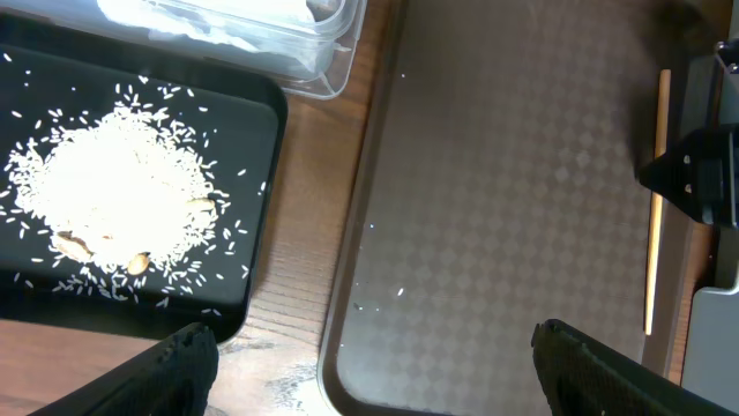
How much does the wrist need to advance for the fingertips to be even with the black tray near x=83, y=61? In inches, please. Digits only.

8.6

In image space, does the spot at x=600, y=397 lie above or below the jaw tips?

below

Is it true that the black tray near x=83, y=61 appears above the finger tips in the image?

yes

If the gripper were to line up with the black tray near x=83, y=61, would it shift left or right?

left

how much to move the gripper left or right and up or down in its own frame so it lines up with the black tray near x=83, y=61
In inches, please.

left 8.3; up 1.9

